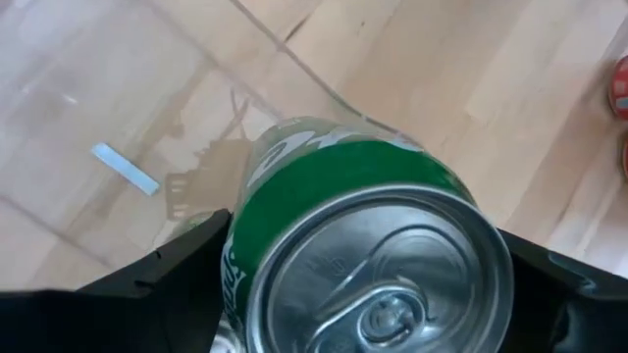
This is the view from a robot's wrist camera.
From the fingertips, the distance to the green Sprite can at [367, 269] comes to 4.1cm.
